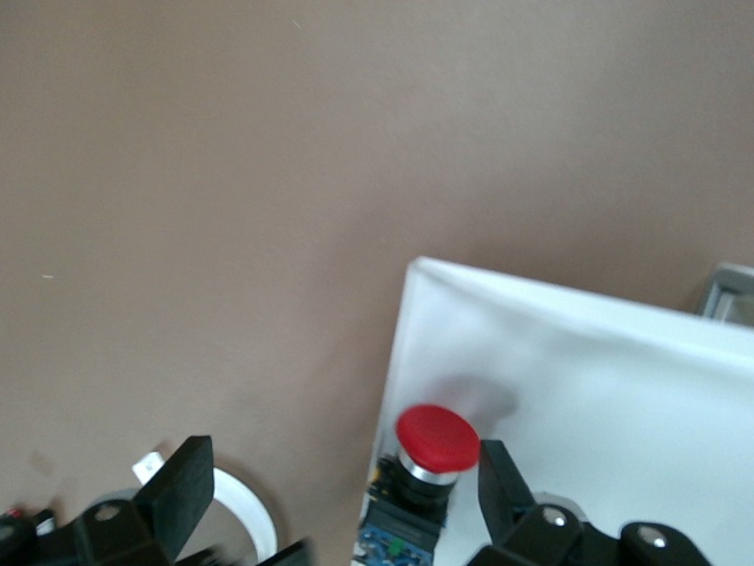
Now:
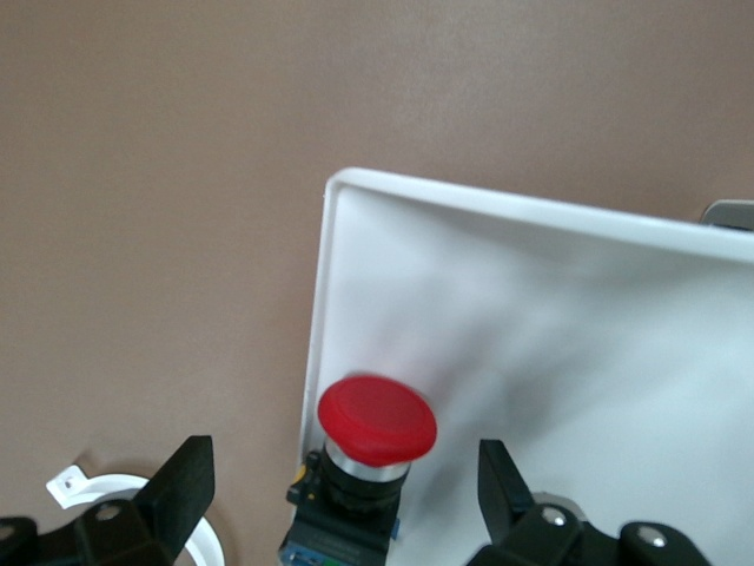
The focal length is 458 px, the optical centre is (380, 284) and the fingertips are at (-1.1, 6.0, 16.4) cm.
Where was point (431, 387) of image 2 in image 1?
[477, 416]
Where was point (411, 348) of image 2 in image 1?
[463, 387]
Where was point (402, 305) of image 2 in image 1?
[461, 356]
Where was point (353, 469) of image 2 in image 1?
[420, 474]
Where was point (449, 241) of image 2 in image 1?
[494, 311]
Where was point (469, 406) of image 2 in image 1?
[504, 431]
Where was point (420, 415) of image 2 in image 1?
[468, 437]
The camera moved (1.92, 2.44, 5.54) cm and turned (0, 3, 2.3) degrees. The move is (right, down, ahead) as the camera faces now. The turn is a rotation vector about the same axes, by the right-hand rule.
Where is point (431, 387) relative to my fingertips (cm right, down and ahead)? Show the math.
Same point in image 1: (477, 416)
Lens distortion: small
With the camera's turn undone = (477, 416) rotated by (0, -3, -2.3) degrees = (457, 411)
Parallax in x = 457 - 431 = 26 px
Pixels from centre = 457 - 380 = 77 px
Depth = (focal length * move right - pixels from centre * move ahead) / parallax = (458 * 1.92 - 77 * 5.54) / 26 = (879.36 - 426.58) / 26 = 452.78 / 26 = 17.4 cm
Right of the camera = (x - centre x) * depth / focal length = (431 - 380) * 17.4 / 458 = 1.9 cm
Down from the camera = (y - centre y) * depth / focal length = (387 - 284) * 17.4 / 458 = 3.9 cm
Offset = (right, down, depth) - fingertips = (1.9, 3.9, 17.4) - (-1.1, 6.0, 16.4) = (3.0, -2.1, 1.0) cm
Would closing now pinch that exact spot? no
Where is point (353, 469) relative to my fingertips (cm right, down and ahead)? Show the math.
Same point in image 1: (420, 474)
Lens distortion: small
With the camera's turn undone = (420, 474) rotated by (0, -3, -2.3) degrees = (403, 472)
Parallax in x = 403 - 353 = 50 px
Pixels from centre = 403 - 380 = 23 px
Depth = (focal length * move right - pixels from centre * move ahead) / parallax = (458 * 1.92 - 23 * 5.54) / 50 = (879.36 - 127.42) / 50 = 751.94 / 50 = 15.0 cm
Right of the camera = (x - centre x) * depth / focal length = (353 - 380) * 15.0 / 458 = -0.9 cm
Down from the camera = (y - centre y) * depth / focal length = (469 - 284) * 15.0 / 458 = 6.1 cm
Offset = (right, down, depth) - fingertips = (-0.9, 6.1, 15.0) - (-1.1, 6.0, 16.4) = (0.2, 0.1, -1.4) cm
Would closing now pinch that exact spot? yes
